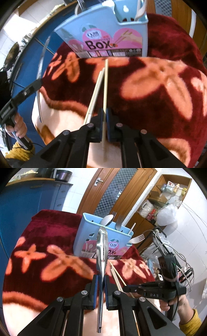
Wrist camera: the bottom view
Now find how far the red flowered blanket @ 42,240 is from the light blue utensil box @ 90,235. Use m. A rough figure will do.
About 0.16 meters apart.
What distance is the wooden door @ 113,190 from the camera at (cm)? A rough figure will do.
It's about 98 centimeters away.
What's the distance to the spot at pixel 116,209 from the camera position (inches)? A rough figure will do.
It's about 48 inches away.
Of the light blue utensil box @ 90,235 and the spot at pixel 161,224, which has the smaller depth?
The light blue utensil box @ 90,235 is closer to the camera.
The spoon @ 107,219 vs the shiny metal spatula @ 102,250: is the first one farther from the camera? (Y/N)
Y.
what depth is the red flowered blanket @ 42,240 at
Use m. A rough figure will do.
Its depth is about 0.20 meters.
